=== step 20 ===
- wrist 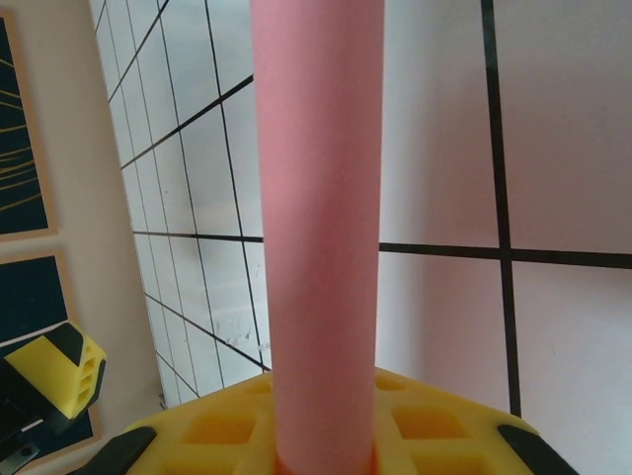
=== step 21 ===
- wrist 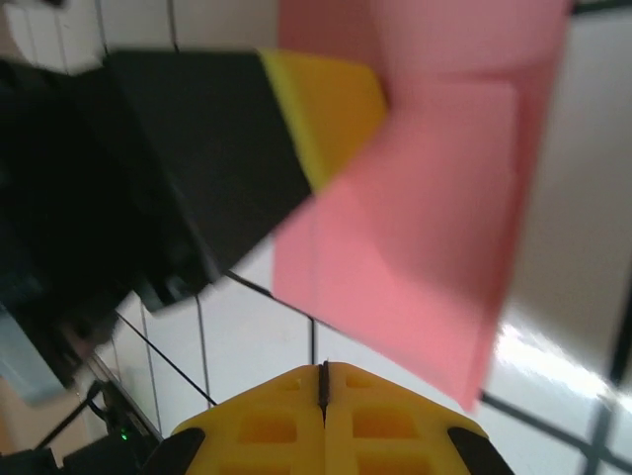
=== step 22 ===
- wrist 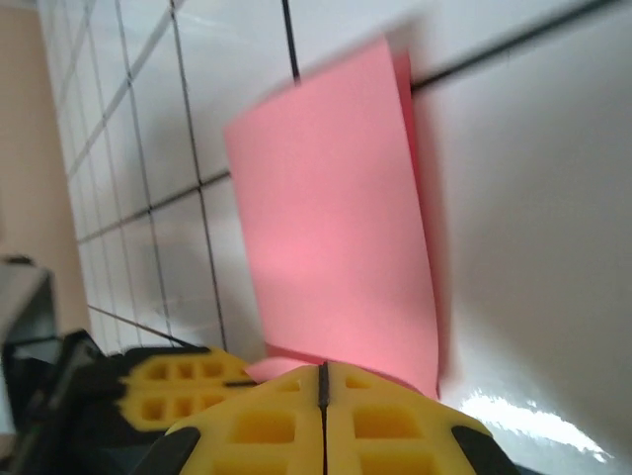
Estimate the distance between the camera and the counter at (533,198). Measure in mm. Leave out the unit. 85
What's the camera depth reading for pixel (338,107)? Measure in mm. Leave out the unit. 127
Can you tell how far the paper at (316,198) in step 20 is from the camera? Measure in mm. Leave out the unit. 42
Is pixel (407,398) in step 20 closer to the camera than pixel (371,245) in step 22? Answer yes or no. Yes
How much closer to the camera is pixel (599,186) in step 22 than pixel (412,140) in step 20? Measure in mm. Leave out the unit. 73
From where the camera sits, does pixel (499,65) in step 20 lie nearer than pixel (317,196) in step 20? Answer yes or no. No
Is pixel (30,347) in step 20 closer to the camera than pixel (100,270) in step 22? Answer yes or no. Yes
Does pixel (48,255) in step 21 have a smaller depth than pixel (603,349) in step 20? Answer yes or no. Yes
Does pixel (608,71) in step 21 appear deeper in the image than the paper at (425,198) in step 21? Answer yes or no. No
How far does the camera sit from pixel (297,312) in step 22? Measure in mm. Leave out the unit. 161
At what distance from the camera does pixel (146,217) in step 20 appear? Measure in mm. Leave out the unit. 524
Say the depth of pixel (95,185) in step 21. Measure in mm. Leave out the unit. 93
